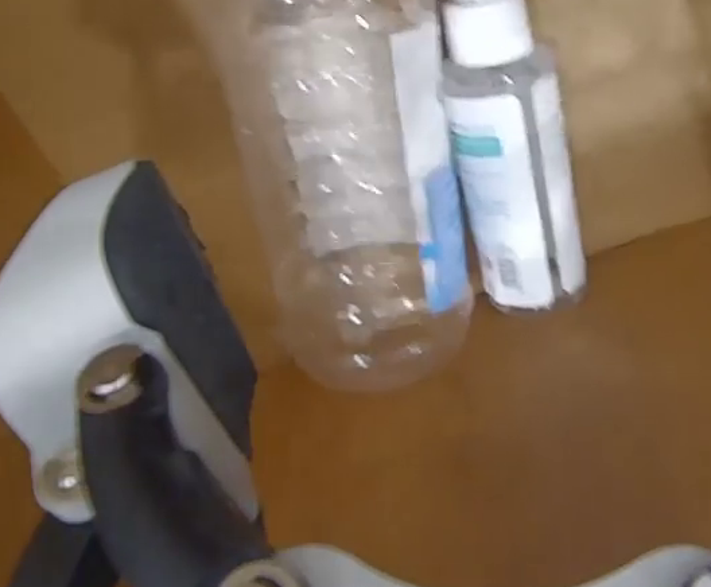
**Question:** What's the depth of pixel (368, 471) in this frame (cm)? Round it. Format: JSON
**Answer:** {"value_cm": 23}

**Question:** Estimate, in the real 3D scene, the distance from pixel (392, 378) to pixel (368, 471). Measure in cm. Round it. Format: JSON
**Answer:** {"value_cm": 3}

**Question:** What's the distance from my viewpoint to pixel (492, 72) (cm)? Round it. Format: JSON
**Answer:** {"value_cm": 19}

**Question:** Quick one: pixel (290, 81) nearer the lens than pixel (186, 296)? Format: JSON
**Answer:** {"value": false}

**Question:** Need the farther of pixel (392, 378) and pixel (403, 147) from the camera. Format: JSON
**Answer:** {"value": "pixel (392, 378)"}

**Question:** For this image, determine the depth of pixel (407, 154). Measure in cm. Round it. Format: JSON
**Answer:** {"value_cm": 20}

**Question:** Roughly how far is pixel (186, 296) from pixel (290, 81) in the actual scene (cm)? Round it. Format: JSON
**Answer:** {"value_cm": 11}

